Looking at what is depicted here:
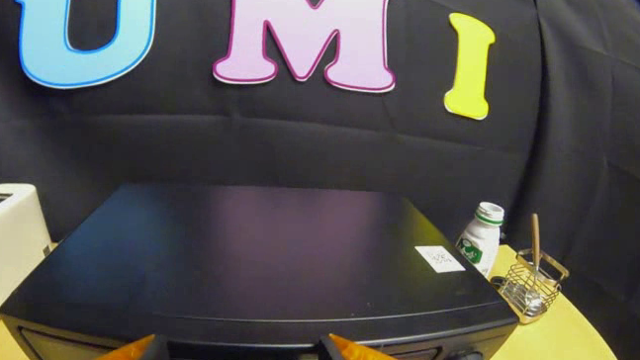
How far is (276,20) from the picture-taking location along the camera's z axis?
1.750 feet

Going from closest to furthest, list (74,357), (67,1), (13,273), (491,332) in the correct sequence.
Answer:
(74,357)
(491,332)
(13,273)
(67,1)

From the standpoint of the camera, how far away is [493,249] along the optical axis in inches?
14.69

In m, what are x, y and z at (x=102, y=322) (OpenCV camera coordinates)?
(-0.101, 0.078, 0.115)

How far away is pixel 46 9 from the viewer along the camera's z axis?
36.3 centimetres

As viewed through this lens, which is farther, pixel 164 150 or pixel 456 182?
pixel 456 182

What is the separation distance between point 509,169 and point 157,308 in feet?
3.208

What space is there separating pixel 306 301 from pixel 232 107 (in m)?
0.485

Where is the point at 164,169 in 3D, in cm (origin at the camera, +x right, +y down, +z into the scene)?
(-28.7, -2.7, 55.7)

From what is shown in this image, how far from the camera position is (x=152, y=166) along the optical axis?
21.53 inches

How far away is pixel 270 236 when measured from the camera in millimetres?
224

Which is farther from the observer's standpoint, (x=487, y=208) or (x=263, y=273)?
(x=487, y=208)

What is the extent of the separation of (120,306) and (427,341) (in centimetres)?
16.3

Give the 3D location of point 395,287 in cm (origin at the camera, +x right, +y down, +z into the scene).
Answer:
(4.8, 7.2, 18.4)

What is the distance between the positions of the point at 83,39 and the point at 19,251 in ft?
1.446

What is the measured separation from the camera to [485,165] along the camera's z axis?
2.645 feet

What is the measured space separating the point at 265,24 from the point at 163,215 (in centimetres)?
47.2

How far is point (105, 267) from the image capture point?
0.156 meters

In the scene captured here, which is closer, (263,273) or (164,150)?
(263,273)

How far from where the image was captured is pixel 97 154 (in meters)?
0.501

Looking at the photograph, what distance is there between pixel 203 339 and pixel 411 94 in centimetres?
67.2

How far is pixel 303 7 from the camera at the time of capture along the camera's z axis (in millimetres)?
540

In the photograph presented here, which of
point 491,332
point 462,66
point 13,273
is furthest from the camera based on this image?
point 462,66
